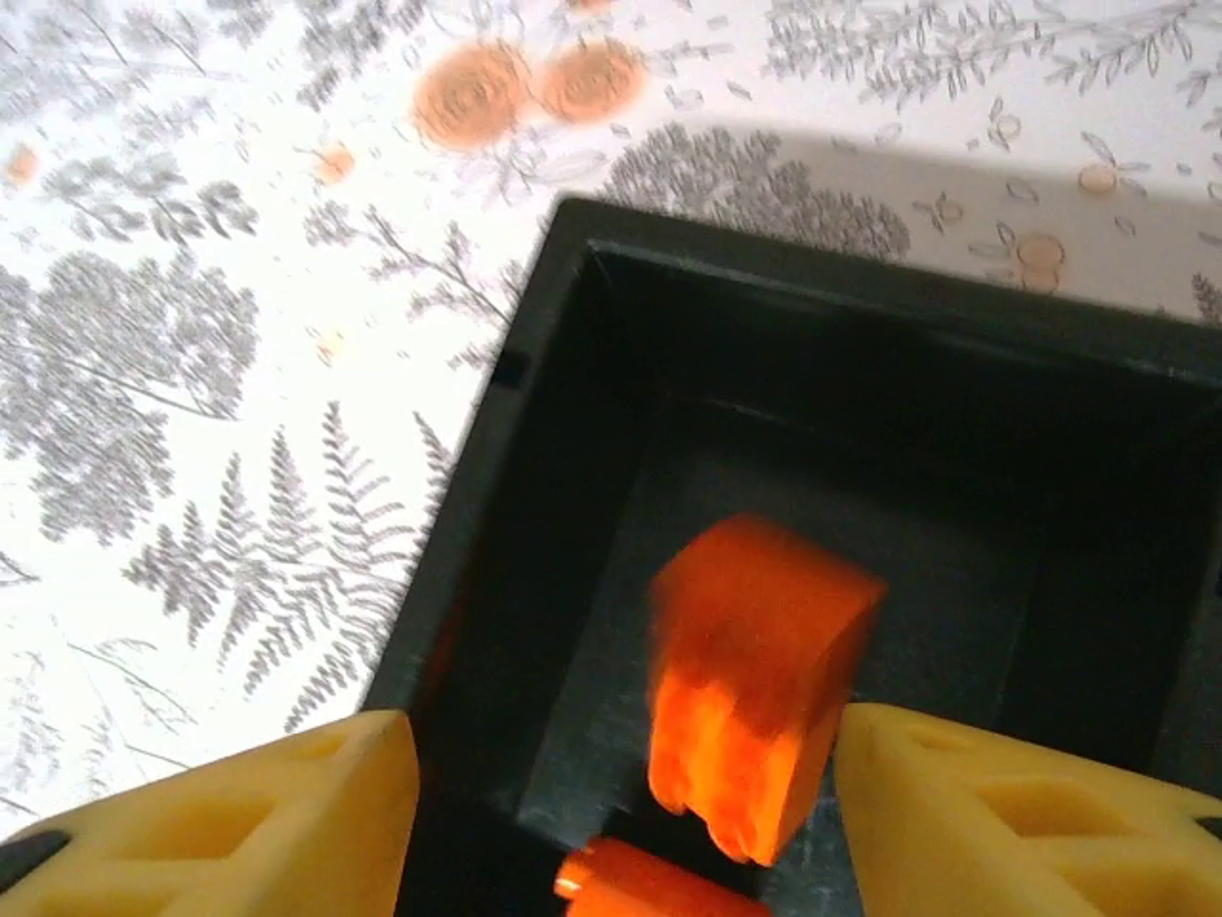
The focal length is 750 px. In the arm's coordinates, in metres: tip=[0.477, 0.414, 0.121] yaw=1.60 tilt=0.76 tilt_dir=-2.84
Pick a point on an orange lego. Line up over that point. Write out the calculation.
Orange lego: pixel (739, 677)
Where the gripper would land: (721, 709)
Offset right in the picture ≈ 0.009 m
Offset up in the picture ≈ 0.008 m
Picture right, in the arm's axes = (cos(yaw), sin(yaw)) = (cos(1.60), sin(1.60)) = (-0.029, 1.000)
Picture up, in the arm's axes = (-sin(yaw), cos(yaw)) = (-1.000, -0.029)
Move = offset right * picture right + offset up * picture up = 0.009 * (-0.029, 1.000) + 0.008 * (-1.000, -0.029) = (-0.008, 0.009) m
New position = tip + move = (0.477, 0.414) + (-0.008, 0.009) = (0.469, 0.423) m
Distance to move = sqrt((-0.008)^2 + 0.009^2) = 0.012 m
Already lined up (within 0.02 m)? 0.012 < 0.02, so yes
